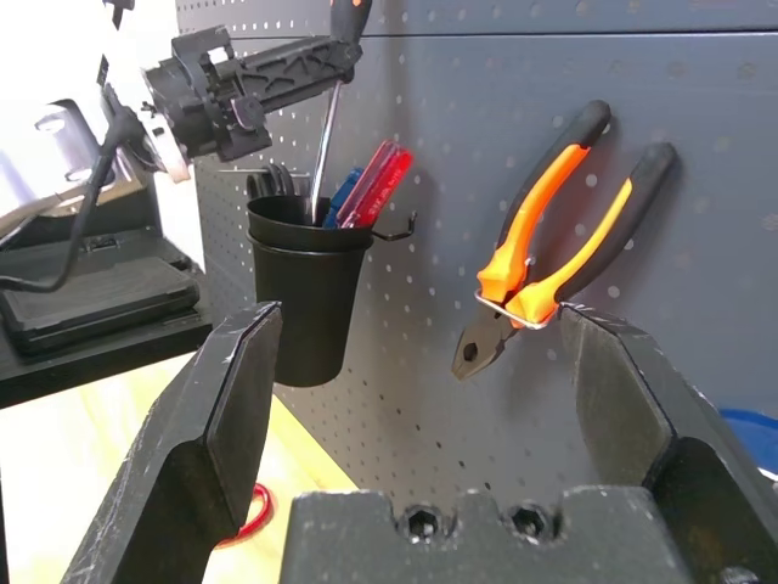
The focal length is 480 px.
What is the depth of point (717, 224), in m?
0.20
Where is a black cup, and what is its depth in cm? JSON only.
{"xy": [303, 285], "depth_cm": 30.2}
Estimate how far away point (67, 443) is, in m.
0.54
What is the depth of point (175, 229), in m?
1.44
